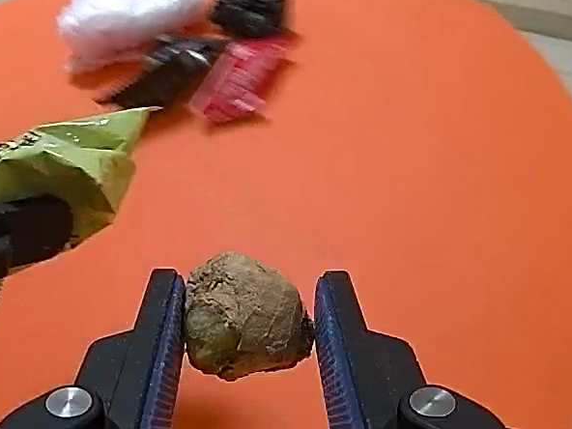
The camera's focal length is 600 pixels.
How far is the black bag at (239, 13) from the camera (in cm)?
38.2
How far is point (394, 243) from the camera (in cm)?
23.2
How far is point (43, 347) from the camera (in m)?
0.222
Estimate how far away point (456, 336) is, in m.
0.194
